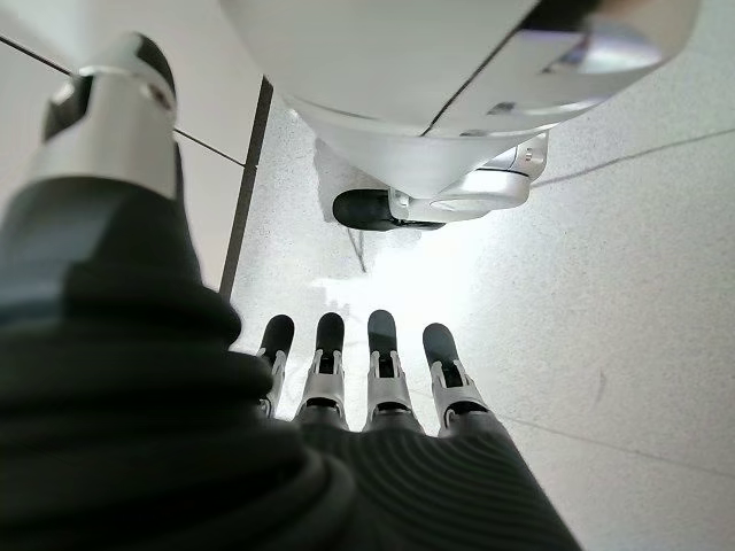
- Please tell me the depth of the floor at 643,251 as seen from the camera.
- ~571 mm
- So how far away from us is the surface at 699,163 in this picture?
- ~564 mm
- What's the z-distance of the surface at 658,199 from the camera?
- ~569 mm
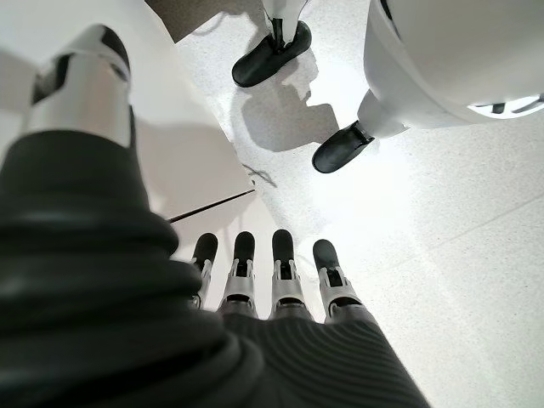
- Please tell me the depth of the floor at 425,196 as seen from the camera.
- ~557 mm
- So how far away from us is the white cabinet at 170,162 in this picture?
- ~245 mm
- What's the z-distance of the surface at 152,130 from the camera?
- ~246 mm
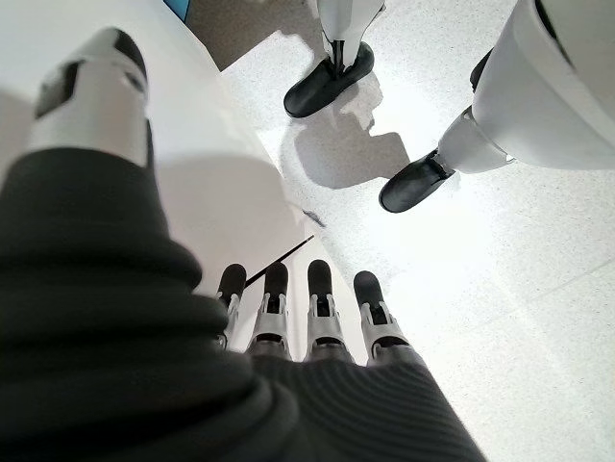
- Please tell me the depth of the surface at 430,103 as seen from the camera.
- ~549 mm
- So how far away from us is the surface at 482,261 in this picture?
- ~530 mm
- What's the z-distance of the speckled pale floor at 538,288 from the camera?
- ~515 mm
